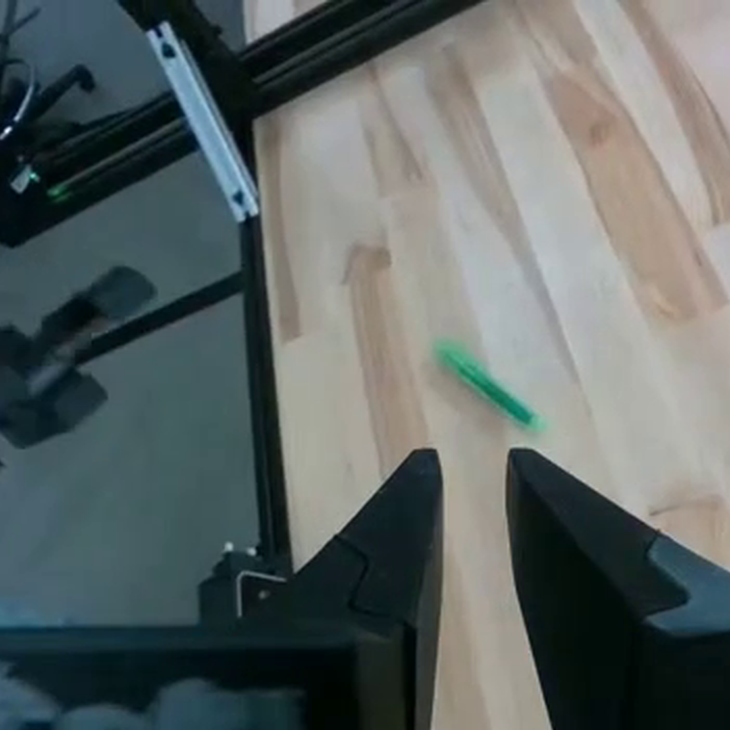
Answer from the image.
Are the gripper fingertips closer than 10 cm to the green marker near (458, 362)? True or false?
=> false
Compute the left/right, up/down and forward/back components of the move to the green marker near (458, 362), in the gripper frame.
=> right 1.0 cm, then down 8.0 cm, then forward 27.6 cm
